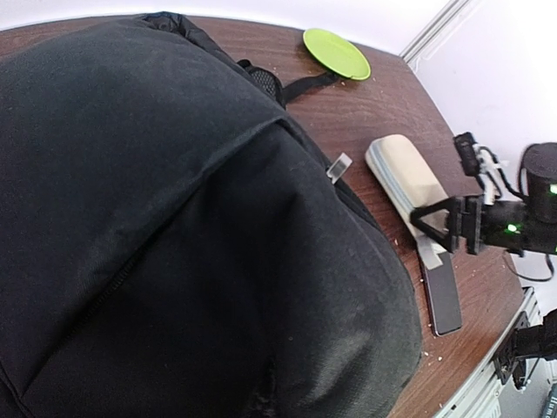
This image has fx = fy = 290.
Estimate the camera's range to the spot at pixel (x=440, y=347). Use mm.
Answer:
347 mm
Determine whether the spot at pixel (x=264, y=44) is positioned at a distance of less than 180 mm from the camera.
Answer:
Nope
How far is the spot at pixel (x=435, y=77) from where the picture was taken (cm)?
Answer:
68.8 cm
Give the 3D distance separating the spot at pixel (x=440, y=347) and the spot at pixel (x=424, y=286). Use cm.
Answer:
9.3 cm
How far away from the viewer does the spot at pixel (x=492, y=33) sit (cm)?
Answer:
50.8 cm
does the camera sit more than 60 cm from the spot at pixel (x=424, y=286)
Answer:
Nope
